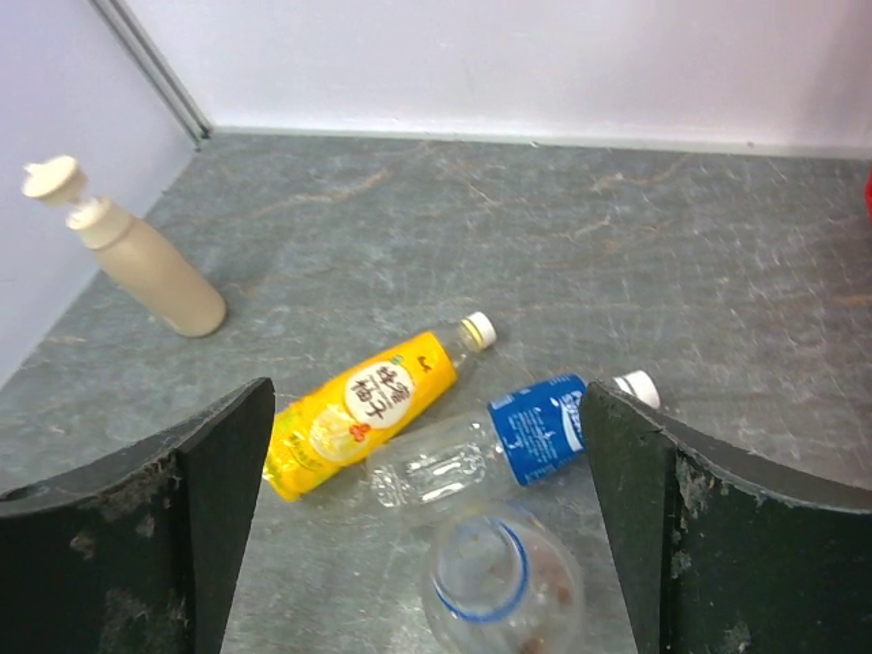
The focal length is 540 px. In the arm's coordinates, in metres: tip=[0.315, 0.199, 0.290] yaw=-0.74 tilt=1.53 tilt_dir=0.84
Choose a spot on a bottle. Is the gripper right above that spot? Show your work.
Bottle: pixel (131, 251)
Spot straight below the gripper: (540, 588)
Error right in the image ~ -0.319 m
Error up in the image ~ 0.276 m
Image right, in the arm's axes = (cos(yaw), sin(yaw)) = (cos(-0.74), sin(-0.74)) = (0.738, -0.674)
Image up, in the arm's axes = (-sin(yaw), cos(yaw)) = (0.674, 0.738)
Move = error right * image right + error up * image up = -0.319 * (0.738, -0.674) + 0.276 * (0.674, 0.738) = (-0.049, 0.419) m
Goal = tip + move = (0.315, 0.199) + (-0.049, 0.419) = (0.266, 0.618) m
Distance to move = sqrt((-0.049)**2 + 0.419**2) = 0.422 m
Lined up (within 0.02 m)? 0.422 >= 0.02, so no
